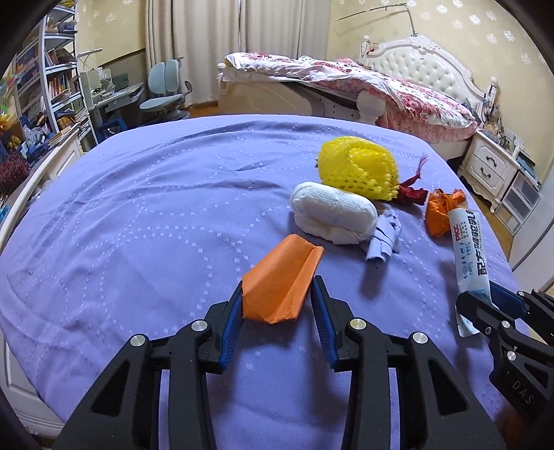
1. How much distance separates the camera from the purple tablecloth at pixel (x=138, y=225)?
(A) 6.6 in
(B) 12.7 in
(A)
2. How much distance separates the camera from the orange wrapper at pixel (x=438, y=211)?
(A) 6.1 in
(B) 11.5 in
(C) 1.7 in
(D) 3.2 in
(A)
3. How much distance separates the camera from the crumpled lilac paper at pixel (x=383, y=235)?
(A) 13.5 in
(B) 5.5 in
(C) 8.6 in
(B)
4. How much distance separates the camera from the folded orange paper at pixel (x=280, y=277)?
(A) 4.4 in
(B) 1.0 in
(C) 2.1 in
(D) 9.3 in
(A)
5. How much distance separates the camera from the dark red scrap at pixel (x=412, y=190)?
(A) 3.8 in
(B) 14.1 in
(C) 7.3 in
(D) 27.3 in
(C)
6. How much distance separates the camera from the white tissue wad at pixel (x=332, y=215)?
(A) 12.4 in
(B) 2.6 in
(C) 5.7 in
(C)
